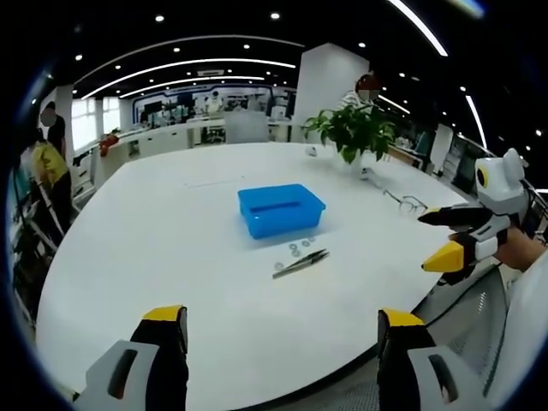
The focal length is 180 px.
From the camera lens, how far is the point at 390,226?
1.439ft

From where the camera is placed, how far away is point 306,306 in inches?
9.57

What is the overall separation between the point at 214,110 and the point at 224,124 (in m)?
3.40

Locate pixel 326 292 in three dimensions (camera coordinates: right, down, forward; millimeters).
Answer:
(67, 111, 265)

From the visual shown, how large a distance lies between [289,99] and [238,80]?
150.0cm

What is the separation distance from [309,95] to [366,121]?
9.551ft

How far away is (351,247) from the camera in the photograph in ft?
1.17

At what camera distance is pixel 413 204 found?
59.5 centimetres

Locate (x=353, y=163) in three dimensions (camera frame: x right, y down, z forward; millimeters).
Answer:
(288, -246, 686)

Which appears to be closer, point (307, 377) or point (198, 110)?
point (307, 377)

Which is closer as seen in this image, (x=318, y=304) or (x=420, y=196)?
(x=318, y=304)

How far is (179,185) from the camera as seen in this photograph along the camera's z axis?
51.5 centimetres

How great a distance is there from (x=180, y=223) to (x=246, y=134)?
1497 millimetres

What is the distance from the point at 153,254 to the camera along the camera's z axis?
27.9cm

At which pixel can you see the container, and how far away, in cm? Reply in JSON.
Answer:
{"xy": [282, 208], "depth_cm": 44.5}

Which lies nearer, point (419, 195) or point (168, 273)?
point (168, 273)

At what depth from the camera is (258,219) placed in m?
0.32

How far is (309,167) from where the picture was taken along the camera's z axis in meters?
0.75
